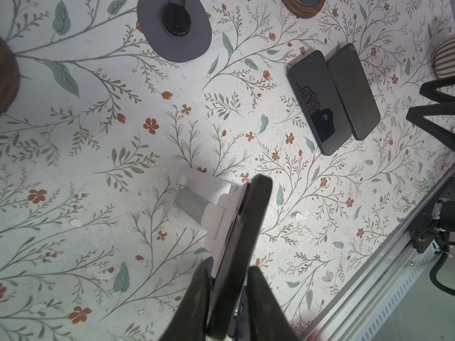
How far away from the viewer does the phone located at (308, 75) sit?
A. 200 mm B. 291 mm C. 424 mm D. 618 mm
B.
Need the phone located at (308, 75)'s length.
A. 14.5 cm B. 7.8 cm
A.
